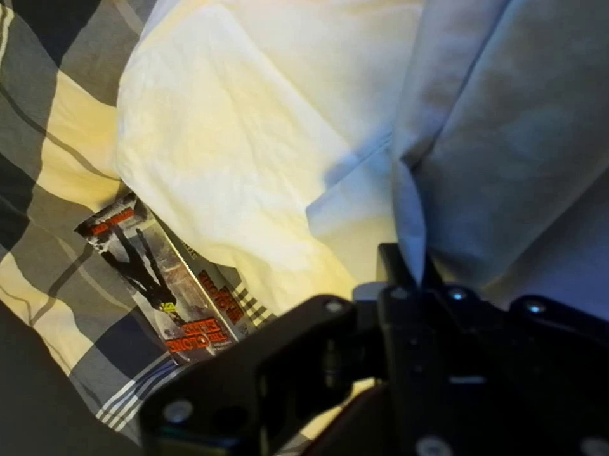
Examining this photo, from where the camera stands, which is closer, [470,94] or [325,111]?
[470,94]

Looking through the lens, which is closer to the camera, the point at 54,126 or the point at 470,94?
the point at 470,94

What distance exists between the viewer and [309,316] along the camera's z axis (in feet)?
0.379

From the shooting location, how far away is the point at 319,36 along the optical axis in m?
0.205

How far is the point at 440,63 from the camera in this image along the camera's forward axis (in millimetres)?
146

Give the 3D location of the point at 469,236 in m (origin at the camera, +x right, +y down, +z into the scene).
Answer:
(0.057, 0.003, 0.161)

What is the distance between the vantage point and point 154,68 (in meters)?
0.267

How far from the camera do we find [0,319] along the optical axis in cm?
137.5

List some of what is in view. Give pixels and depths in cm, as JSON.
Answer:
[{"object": "white cloth pillow", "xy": [203, 127], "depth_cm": 26.1}, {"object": "blue-gray cloth towel", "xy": [538, 158], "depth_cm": 14.7}]

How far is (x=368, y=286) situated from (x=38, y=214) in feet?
1.575

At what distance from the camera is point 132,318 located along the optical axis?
20.15 inches

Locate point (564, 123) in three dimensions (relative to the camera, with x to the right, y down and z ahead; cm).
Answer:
(8.0, -3.2, 14.1)

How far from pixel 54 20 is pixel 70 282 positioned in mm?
294

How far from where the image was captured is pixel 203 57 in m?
0.242

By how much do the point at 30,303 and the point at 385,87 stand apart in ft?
1.860

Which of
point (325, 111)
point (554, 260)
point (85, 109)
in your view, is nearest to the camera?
point (554, 260)

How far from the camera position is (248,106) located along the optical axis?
23.9 cm

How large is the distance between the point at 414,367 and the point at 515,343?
24 millimetres
